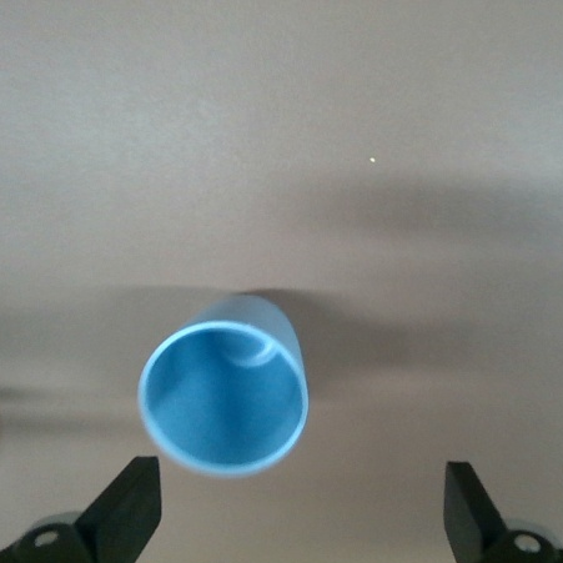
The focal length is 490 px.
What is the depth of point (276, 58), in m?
0.284
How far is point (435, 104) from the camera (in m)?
0.297
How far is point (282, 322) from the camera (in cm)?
29.6
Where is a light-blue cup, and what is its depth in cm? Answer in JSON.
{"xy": [222, 387], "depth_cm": 30.7}
